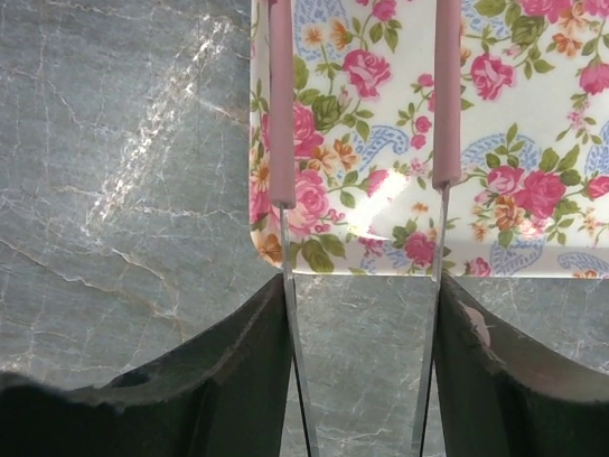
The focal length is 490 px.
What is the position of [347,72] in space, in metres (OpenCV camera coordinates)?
(0.018, -0.063, 0.194)

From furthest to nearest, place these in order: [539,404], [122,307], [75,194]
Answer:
[122,307], [75,194], [539,404]

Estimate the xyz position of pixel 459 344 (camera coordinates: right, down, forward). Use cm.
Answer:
(3.2, 2.4, 9.7)

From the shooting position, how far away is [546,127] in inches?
8.11

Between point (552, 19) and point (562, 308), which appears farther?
point (562, 308)

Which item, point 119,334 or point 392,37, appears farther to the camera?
point 119,334

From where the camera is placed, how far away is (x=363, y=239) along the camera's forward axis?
22.6 centimetres

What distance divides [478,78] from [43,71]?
171mm

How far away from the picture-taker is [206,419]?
68 mm

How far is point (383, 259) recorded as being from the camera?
0.221m

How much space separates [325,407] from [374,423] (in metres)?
0.033

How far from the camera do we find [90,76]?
7.68 inches

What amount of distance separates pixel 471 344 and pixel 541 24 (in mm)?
160

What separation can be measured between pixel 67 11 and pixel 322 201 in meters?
0.119

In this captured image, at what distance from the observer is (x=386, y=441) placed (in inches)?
11.33

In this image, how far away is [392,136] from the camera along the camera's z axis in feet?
0.674

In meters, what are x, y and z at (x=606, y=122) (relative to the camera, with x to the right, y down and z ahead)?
(0.139, -0.049, 0.206)

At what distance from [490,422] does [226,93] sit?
16.3cm

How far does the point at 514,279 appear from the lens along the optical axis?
24.4 centimetres

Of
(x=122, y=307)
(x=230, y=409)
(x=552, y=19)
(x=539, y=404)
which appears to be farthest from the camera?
(x=122, y=307)

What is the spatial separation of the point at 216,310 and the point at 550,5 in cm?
20.2

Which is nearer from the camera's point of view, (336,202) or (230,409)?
(230,409)

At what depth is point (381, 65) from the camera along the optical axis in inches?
7.59
